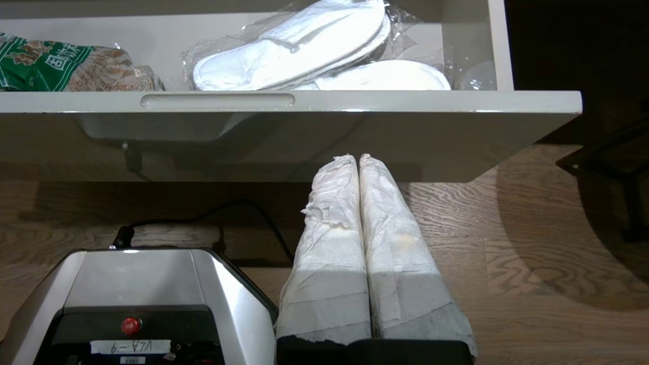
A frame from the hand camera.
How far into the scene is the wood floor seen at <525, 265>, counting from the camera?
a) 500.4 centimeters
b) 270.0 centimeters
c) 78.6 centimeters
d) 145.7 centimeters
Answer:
c
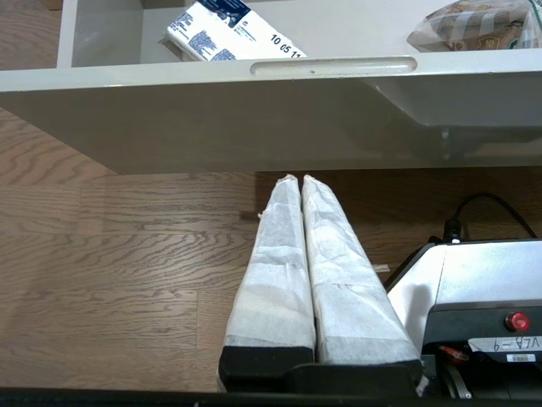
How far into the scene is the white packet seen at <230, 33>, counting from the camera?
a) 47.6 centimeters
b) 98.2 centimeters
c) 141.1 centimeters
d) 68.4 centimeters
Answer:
a
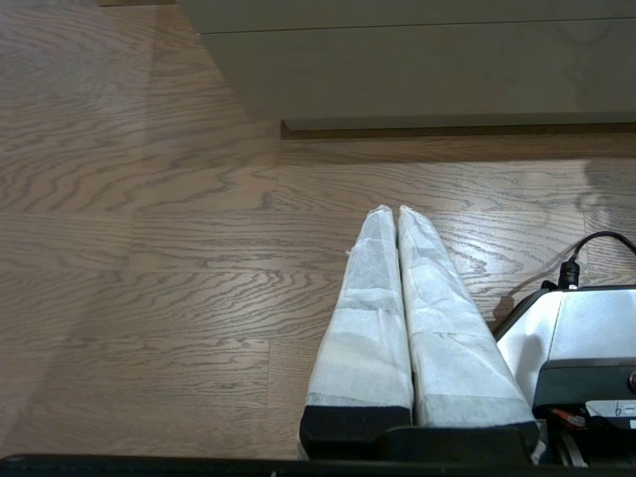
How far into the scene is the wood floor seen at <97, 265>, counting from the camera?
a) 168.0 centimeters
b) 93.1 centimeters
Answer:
b
